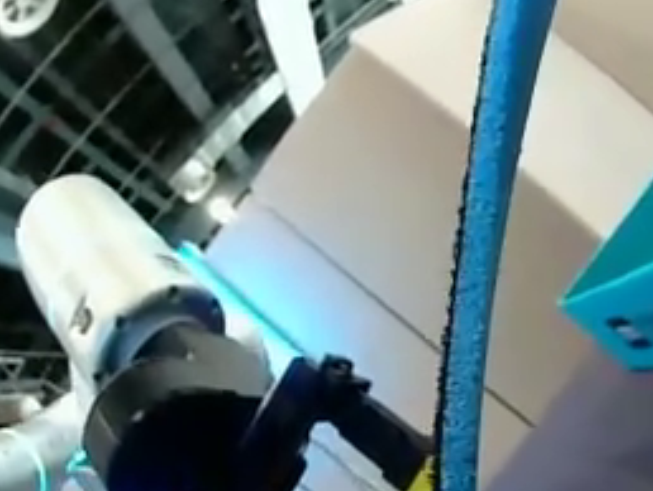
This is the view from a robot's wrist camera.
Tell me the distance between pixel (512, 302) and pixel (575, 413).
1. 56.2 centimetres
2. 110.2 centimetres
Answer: 2.
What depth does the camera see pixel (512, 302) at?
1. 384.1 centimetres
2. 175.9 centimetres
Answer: 2.
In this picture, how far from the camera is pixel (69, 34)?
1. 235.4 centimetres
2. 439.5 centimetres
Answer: 2.
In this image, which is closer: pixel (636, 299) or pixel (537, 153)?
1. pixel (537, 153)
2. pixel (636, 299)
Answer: 2.
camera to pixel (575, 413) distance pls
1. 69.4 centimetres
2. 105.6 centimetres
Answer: 1.
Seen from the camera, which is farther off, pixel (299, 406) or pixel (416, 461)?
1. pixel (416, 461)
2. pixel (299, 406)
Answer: 2.
